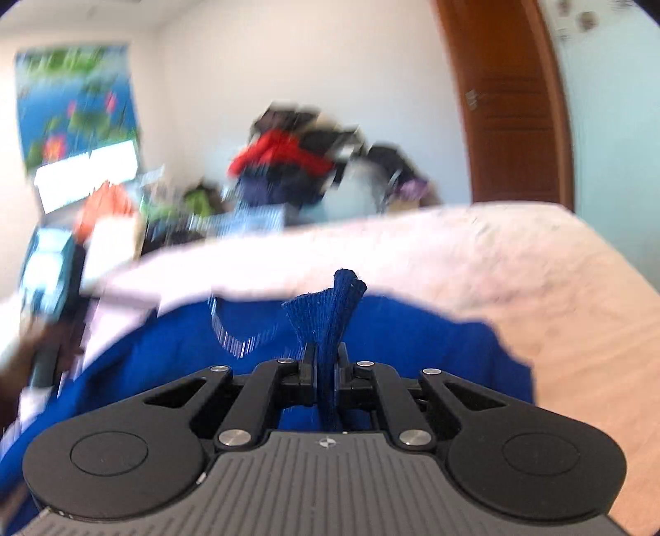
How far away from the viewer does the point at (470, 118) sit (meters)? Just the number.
1.911
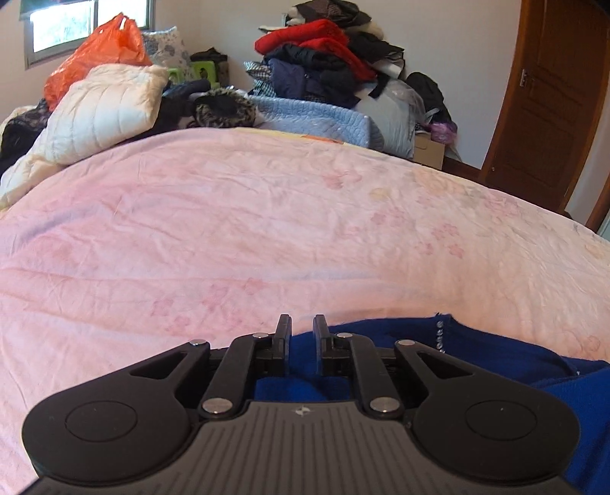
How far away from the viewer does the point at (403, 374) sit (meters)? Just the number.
0.080
